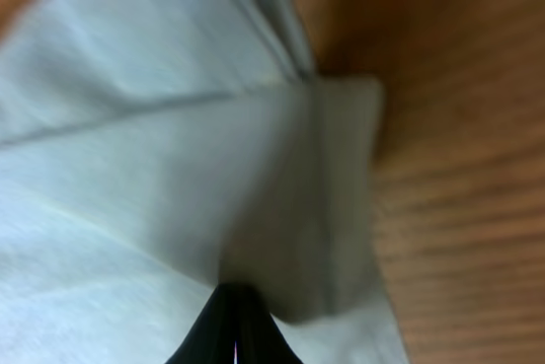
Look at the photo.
**how far to the cloth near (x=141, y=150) from the fingertips
(in cm)**
approximately 5.1 cm

